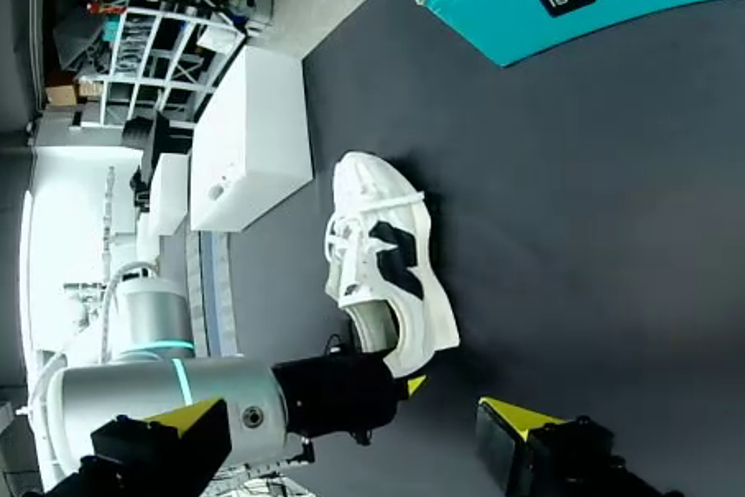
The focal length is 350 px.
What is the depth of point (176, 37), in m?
2.934
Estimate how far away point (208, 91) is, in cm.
352.0
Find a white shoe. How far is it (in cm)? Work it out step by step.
Position in the image: (379, 234)
Edges: (329, 276), (428, 251)
Span in the image = √((428 − 329)² + (276 − 251)²) = 102 px
Actual span ≈ 12.4 cm
Distance from the camera = focal length × actual span / span in the image = 350 × 12.4 / 102 = 42.5 cm
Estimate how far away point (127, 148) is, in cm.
387.2
